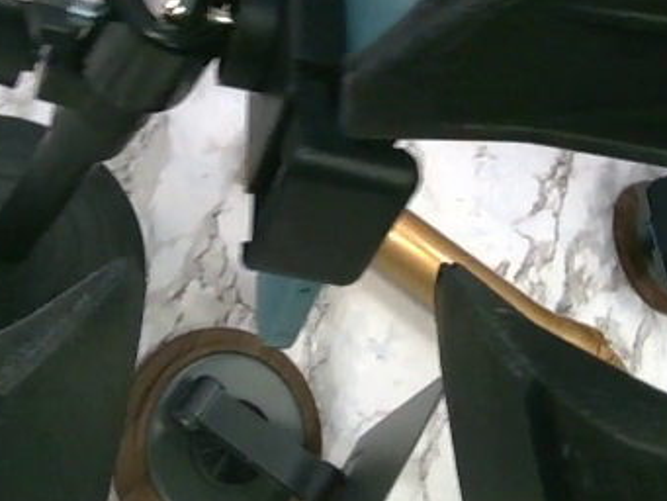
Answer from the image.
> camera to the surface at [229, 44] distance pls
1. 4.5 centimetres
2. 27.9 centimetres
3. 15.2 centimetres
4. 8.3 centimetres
3
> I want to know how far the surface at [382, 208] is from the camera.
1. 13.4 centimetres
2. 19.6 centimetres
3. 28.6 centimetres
1
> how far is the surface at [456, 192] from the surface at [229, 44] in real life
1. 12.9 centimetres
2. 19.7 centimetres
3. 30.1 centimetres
3
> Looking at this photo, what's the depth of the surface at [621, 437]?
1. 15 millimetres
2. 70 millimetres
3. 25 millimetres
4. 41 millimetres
2
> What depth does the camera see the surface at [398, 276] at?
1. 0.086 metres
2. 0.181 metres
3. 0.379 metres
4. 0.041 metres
3
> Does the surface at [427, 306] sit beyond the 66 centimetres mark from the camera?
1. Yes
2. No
2
